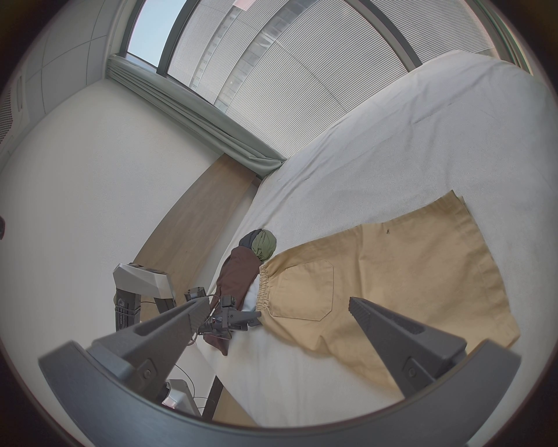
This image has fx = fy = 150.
Range to the spot at (256, 205)? Measure in m.
1.059 metres
Tell me the distance from the viewpoint to the spot at (381, 115). Measure in m.
0.477 metres
Is the spot at (229, 258) more in the foreground than the spot at (376, 247)?
No
Are the camera and the spot at (310, 231) separated by more than 1 metre?
No
camera to the spot at (181, 219) distance pls
Measure in m.
0.929 metres
Depth estimate for the spot at (209, 214), please. Measure in m.
1.065 metres
Please compute the straight-line distance between the spot at (209, 214) and the spot at (381, 115). Measure in m.
1.189 metres
